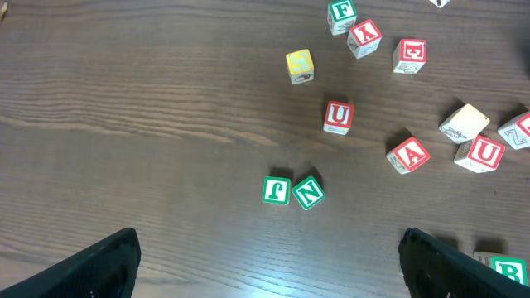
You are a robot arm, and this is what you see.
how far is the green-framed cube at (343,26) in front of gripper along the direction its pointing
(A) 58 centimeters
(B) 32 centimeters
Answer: (B)
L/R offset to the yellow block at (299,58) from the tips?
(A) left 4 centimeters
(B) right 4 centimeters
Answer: (B)
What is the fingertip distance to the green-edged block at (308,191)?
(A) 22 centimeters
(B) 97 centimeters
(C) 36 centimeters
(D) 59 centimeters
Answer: (A)
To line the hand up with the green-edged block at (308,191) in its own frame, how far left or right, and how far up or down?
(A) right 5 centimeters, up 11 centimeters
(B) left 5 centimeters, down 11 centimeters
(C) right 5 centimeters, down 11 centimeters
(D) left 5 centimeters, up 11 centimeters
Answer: (C)
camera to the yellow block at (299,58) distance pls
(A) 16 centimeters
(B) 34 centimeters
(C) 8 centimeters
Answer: (B)
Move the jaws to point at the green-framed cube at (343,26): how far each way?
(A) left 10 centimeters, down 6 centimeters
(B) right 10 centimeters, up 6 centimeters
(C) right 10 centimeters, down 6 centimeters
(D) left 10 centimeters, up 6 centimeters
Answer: (B)
